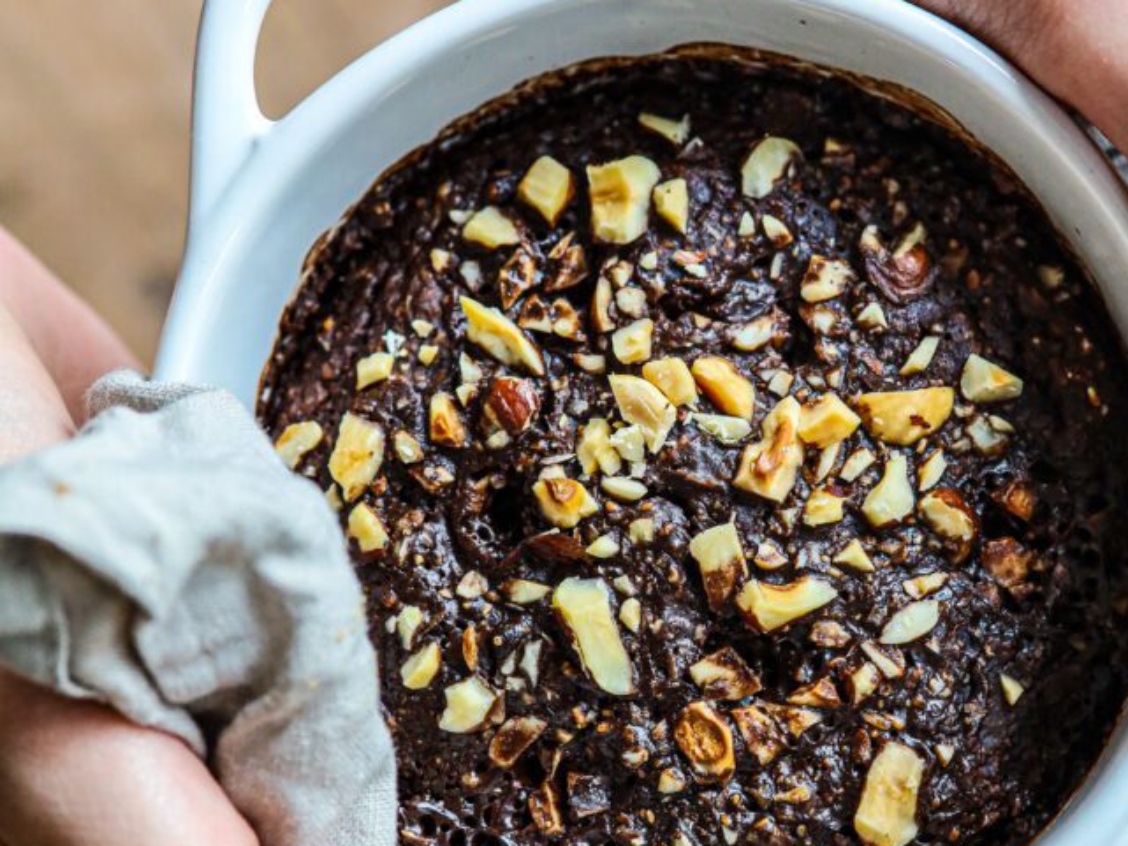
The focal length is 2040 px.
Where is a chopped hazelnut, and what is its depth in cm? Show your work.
Pixel: (595, 634)
Opposite edges: (571, 579), (623, 695)
Size in the image = √((623 - 571)² + (695 - 579)²) = 127 px
True size ≈ 1.5 cm
Distance from the camera = focal length × true size / size in the image = 2040 × 1.5 / 127 = 24.1 cm
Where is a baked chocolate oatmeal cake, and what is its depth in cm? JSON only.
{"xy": [718, 507], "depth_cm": 23.6}
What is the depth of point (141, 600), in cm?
20.5
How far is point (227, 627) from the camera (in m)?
0.215
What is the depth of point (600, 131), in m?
0.249
